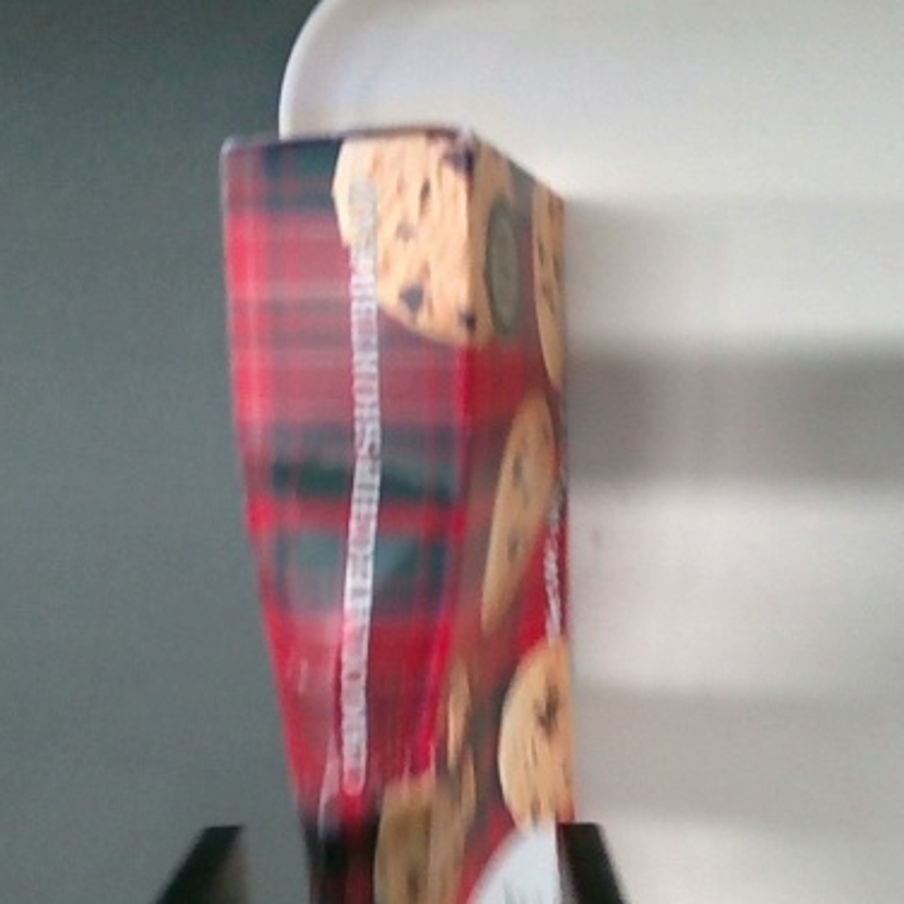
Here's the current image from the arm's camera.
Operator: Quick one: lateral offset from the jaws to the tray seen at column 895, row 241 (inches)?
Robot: right: 3.3 in
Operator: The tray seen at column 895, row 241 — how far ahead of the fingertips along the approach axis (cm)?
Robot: 0.6 cm
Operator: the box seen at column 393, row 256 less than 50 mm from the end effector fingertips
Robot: no
